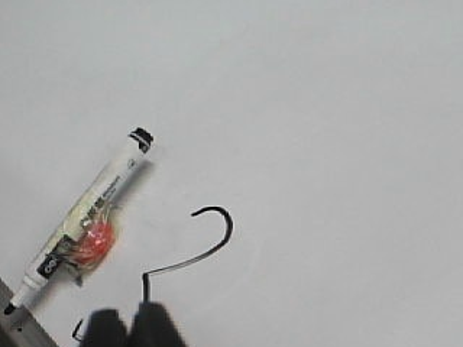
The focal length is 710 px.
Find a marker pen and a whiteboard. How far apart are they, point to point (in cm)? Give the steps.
Marker pen: at (122, 168), depth ≈ 42.9 cm
Whiteboard: at (340, 23), depth ≈ 42.4 cm
Offset in the image plane ≈ 15.7 cm
Depth offset = 42.9 - 42.4 = 0.5 cm
Distance = sqrt(offset in the image plane^2 + depth offset^2) = sqrt(15.7^2 + 0.5^2) = 15.7 cm
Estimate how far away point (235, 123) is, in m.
0.43
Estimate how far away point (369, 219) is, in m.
0.34
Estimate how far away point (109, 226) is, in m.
0.43
